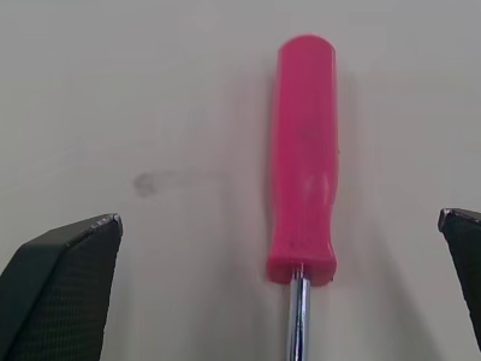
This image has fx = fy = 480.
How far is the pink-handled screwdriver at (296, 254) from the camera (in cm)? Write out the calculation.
Physical size ≈ 1.7 cm
Opposite edges: (268, 254), (333, 255)
Size in pixels = √((333 − 268)² + (255 − 254)²) = 65 px
Depth = focal length × physical size / size in pixels = 480 × 1.7 / 65 = 12.6 cm
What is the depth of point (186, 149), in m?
0.161
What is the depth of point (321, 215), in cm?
12.9
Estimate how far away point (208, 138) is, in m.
0.164
